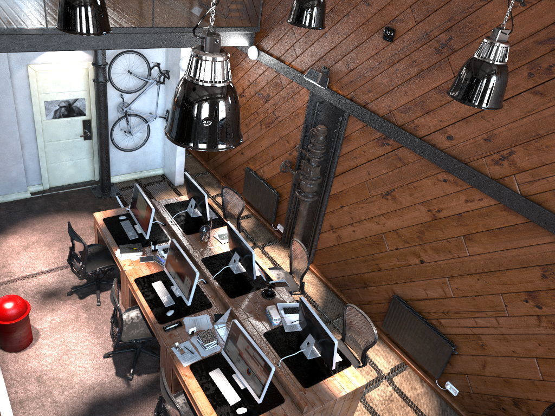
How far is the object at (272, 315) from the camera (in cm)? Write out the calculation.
Edges: (269, 305), (277, 325)
Physical size ≈ 25.7 cm
Size in the image = √((277 - 269)² + (325 - 305)²) = 22 px
Focal length ≈ 480 px
Depth = focal length · physical size / size in the image = 480 · 25.7 / 22 = 560.7 cm
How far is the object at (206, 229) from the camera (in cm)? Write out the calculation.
Edges: (211, 217), (206, 242)
Physical size ≈ 35.9 cm
Size in the image = √((211 - 206)² + (242 - 217)²) = 25 px
Depth = focal length · physical size / size in the image = 480 · 35.9 / 25 = 689.3 cm
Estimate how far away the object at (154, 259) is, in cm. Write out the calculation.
Edges: (140, 257), (164, 261)
Physical size ≈ 33.1 cm
Size in the image = √((164 - 140)² + (261 - 257)²) = 24 px
Depth = focal length · physical size / size in the image = 480 · 33.1 / 24 = 662.0 cm
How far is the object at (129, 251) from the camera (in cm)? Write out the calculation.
Edges: (115, 253), (142, 251)
Physical size ≈ 35.9 cm
Size in the image = √((142 - 115)² + (253 - 251)²) = 27 px
Depth = focal length · physical size / size in the image = 480 · 35.9 / 27 = 638.2 cm
